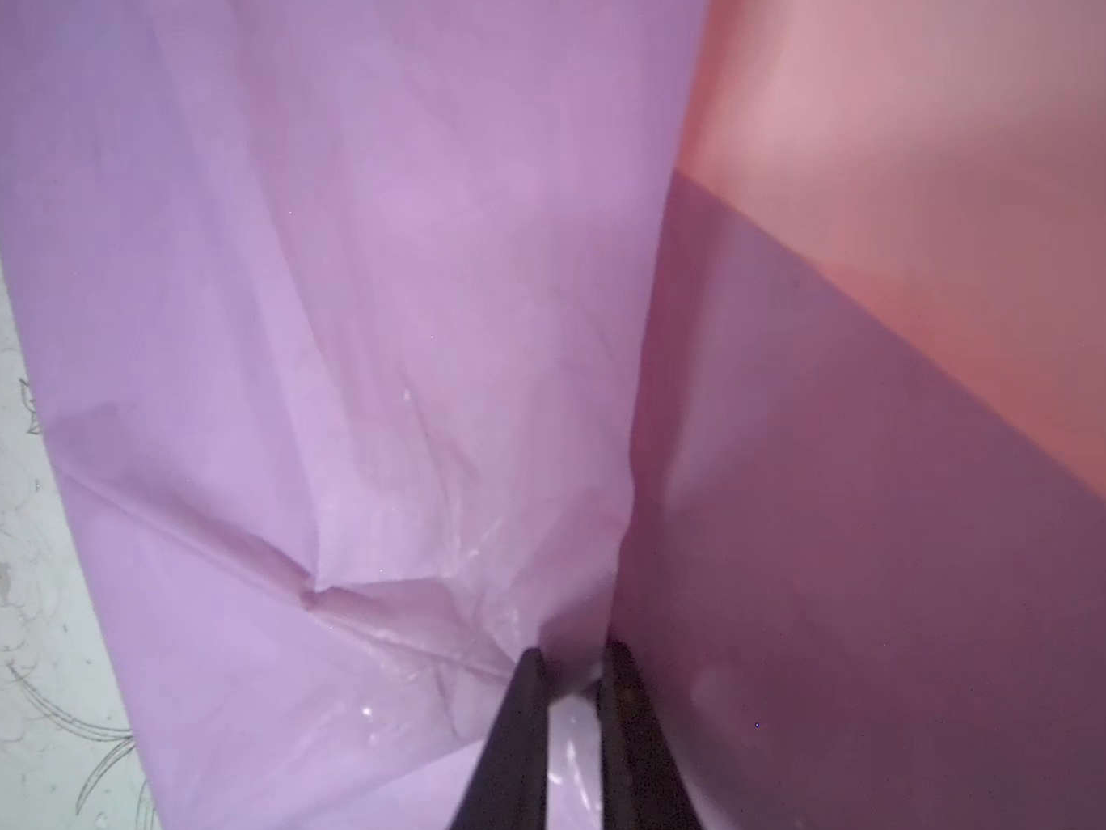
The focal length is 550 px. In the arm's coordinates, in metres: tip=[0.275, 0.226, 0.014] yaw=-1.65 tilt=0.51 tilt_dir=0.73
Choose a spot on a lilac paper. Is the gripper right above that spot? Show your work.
Lilac paper: at (324, 115)
Spot straight below the gripper: (573, 667)
Error right in the image ≈ -0.041 m
Error up in the image ≈ 0.090 m
Image right, in the arm's axes = (cos(yaw), sin(yaw)) = (cos(-1.65), sin(-1.65)) = (-0.079, -0.997)
Image up, in the arm's axes = (-sin(yaw), cos(yaw)) = (0.997, -0.079)
Move = error right × image right + error up × image up = -0.041 × (-0.079, -0.997) + 0.090 × (0.997, -0.079) = (0.093, 0.034) m
New position = tip + move = (0.275, 0.226) + (0.093, 0.034) = (0.368, 0.260) m
Distance to move = √(0.093² + 0.034²) = 0.099 m
Lined up (within 0.02 m)? 0.099 ≥ 0.02, so no
